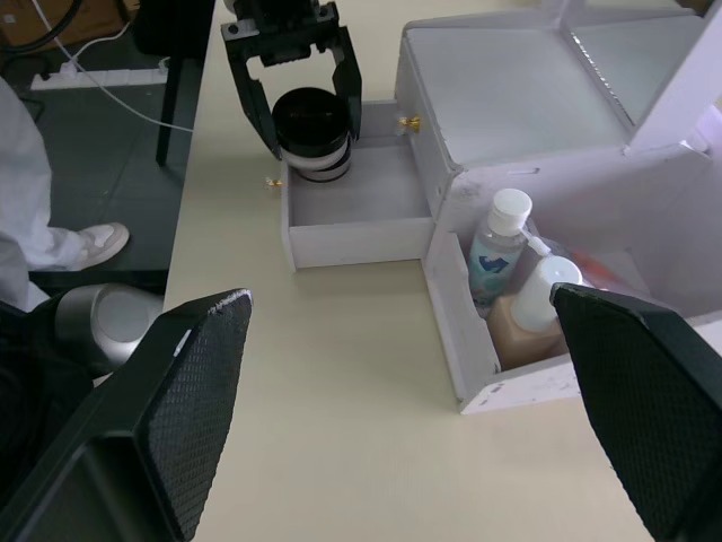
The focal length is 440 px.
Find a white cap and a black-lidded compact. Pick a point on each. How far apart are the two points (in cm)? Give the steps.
White cap: pixel (510, 211), depth ≈ 25.8 cm
Black-lidded compact: pixel (309, 115), depth ≈ 33.4 cm
Difference in the image plane ≈ 15.0 cm
Depth difference = 33.4 - 25.8 = 7.6 cm
Straight-line distance = √(difference in the image plane² + depth difference²) = √(15.0² + 7.6²) = 16.8 cm
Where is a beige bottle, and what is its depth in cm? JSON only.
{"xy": [522, 322], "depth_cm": 25.7}
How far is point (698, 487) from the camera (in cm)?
6.0
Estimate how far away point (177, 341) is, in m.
0.07
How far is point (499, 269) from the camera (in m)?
0.29
